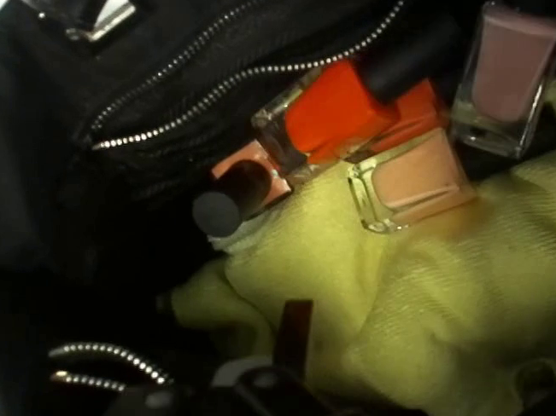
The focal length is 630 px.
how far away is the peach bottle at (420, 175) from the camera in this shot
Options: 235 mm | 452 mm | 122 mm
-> 235 mm
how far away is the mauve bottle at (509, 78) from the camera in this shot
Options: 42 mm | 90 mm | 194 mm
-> 194 mm
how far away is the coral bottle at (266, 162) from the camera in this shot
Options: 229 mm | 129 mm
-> 229 mm
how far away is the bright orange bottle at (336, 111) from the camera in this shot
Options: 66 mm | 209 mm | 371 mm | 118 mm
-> 209 mm
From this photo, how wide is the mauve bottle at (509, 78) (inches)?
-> 1.0 in
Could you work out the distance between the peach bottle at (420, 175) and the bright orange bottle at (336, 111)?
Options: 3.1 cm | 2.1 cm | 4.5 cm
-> 4.5 cm
